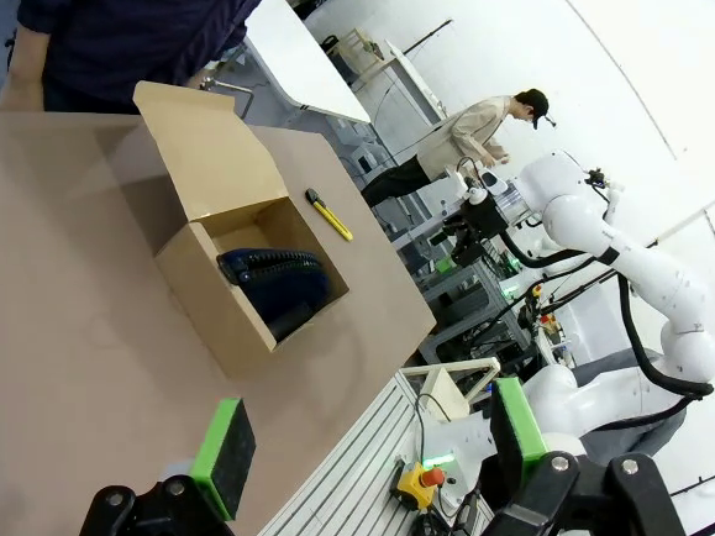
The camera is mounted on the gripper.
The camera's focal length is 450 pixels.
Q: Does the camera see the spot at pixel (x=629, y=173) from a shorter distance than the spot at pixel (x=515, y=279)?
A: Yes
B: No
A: B
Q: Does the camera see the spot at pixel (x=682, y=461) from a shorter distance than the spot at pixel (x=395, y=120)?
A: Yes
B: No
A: A
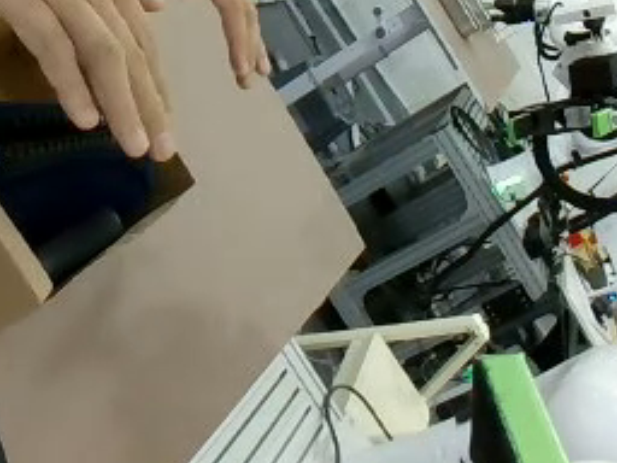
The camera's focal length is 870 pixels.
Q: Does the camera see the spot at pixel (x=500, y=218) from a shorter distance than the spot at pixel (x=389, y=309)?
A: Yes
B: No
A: A
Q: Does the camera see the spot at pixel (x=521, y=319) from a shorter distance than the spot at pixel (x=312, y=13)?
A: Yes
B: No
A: A
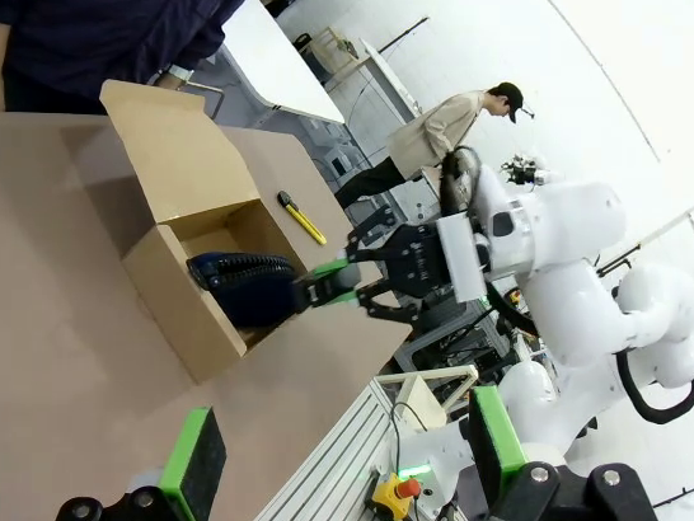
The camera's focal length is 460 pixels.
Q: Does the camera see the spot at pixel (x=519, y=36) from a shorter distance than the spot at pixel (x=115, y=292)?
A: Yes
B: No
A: B
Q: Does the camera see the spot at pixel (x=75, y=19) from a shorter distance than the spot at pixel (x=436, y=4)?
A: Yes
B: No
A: A
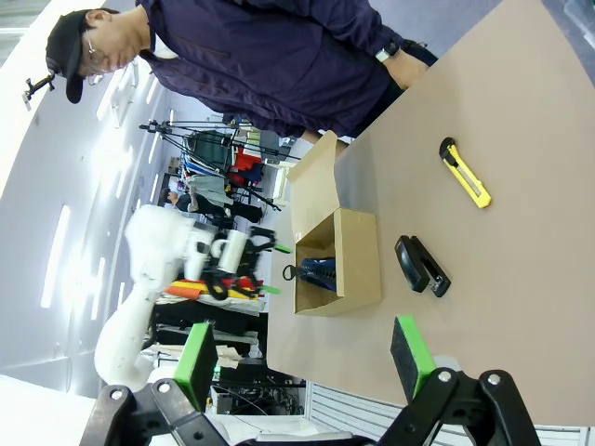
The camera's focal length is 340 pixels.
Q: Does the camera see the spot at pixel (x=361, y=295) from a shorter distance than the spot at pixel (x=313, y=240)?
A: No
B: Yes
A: B
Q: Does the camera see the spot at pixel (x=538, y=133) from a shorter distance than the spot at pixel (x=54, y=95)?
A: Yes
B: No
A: A
